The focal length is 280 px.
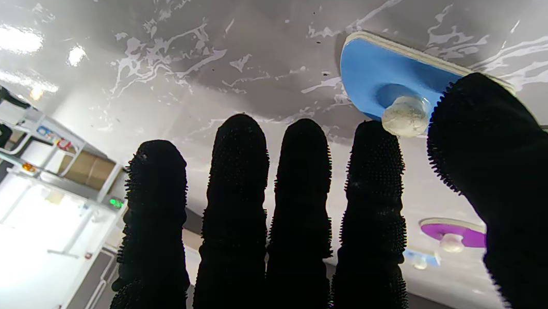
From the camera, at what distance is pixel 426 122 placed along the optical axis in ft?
0.28

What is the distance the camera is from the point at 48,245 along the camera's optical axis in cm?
385.0

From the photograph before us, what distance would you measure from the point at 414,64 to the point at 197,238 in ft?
2.14

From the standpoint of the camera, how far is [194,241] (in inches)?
25.73

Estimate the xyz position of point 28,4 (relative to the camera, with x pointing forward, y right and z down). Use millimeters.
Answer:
(131, -111, -68)

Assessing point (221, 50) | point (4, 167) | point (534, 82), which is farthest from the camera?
point (4, 167)

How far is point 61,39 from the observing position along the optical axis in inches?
5.90

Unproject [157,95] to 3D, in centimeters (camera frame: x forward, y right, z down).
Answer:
(16.4, -6.6, -3.4)

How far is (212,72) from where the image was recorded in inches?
4.88

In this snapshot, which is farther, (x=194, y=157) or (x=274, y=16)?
(x=194, y=157)

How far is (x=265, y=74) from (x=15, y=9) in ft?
0.43

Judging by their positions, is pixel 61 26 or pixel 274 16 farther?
pixel 61 26

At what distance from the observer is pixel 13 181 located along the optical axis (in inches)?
166.49

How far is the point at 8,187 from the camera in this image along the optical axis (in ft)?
13.71

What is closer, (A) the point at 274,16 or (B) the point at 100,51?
(A) the point at 274,16

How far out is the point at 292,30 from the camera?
87 mm

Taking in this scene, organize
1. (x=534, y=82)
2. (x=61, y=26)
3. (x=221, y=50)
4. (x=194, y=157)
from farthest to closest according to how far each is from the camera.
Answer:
(x=194, y=157), (x=61, y=26), (x=221, y=50), (x=534, y=82)

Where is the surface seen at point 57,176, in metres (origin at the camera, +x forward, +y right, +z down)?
(3.965, -2.972, 0.302)

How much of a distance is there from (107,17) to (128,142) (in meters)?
0.19

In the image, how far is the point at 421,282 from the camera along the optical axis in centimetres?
39.2

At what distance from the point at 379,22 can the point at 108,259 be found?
75.7 cm

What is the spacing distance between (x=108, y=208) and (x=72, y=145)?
1718 mm

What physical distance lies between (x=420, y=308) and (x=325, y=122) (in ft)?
1.81
